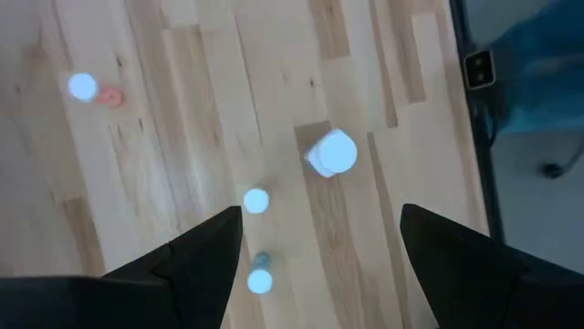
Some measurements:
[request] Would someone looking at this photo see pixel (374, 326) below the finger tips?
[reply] yes
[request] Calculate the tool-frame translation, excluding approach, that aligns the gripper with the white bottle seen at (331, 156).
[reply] right: 2.6 cm and down: 3.4 cm
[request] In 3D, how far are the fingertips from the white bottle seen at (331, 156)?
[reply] 18.8 cm
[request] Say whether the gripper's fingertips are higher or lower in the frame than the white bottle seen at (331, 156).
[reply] lower
